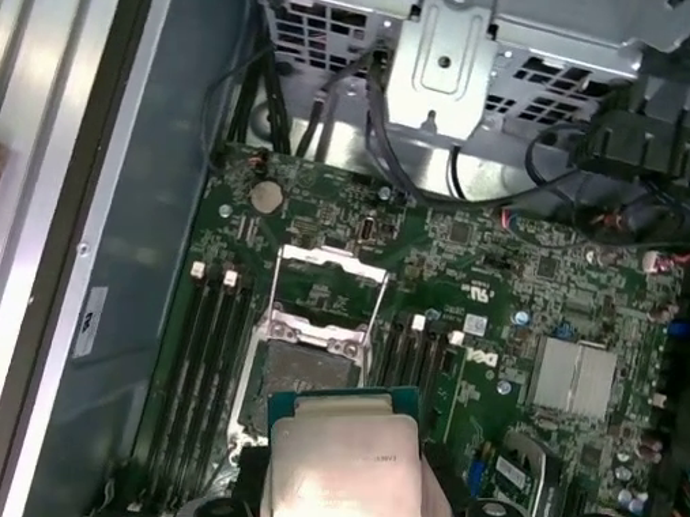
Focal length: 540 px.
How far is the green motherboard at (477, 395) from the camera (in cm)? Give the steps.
Physical size: about 30.0 cm
Edges: (170, 318), (645, 437)
Size in the image = sqrt((645 - 170)^2 + (437 - 318)^2) = 490 px
Distance from the camera = focal length * physical size / size in the image = 540 * 30.0 / 490 = 33.1 cm
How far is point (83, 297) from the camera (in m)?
0.19
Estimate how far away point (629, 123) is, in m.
0.27
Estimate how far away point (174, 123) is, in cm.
26.5
